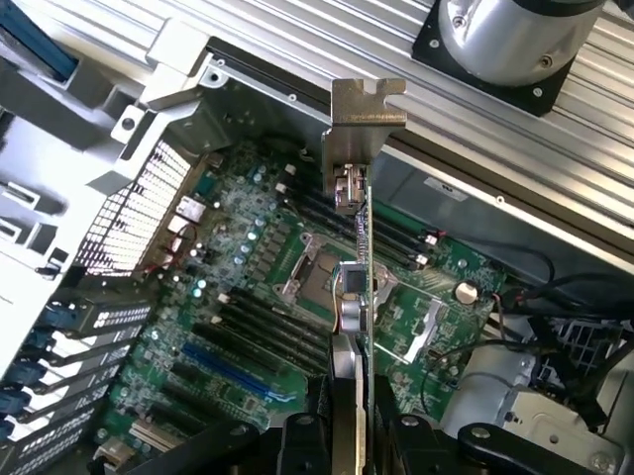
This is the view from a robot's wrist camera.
What is the depth value of the green motherboard seen at column 248, row 297 (m)?
=> 0.366 m
Which is closer to the camera if you compare the surface at column 203, row 81 and the surface at column 512, row 69?
=> the surface at column 203, row 81
At what distance from the camera does the surface at column 20, row 314 appear (m)?
=> 0.221 m
Estimate how far from the lens the surface at column 38, row 17 is. [m]
=> 0.422 m
